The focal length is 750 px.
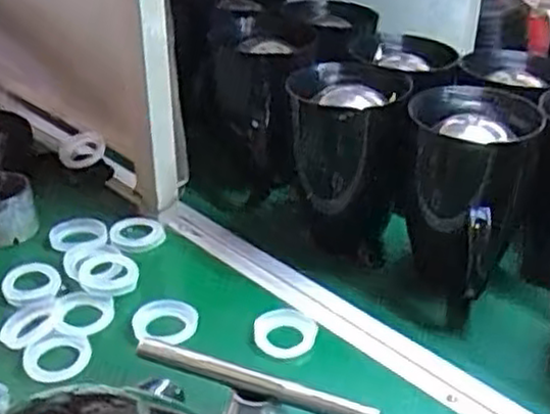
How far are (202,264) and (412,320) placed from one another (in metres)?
0.246

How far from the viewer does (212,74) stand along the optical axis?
95.6cm

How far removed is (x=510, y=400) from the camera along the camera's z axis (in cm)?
63.3

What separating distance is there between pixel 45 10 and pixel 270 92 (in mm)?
357

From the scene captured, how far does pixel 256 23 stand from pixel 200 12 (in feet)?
0.254

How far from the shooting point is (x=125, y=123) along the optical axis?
0.927 metres

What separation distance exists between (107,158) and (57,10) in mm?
199

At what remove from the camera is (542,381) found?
67.2cm

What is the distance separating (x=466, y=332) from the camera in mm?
720

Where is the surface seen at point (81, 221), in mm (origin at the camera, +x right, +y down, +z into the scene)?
(-220, 18, 888)

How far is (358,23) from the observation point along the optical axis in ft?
3.268

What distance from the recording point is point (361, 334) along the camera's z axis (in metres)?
0.711

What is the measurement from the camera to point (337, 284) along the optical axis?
77.7 centimetres

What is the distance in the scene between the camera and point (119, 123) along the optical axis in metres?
0.940

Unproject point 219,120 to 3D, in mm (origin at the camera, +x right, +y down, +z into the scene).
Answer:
(-67, -107, 967)

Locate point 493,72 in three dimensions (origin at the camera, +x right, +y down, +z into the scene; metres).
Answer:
(0.252, -0.154, 0.861)
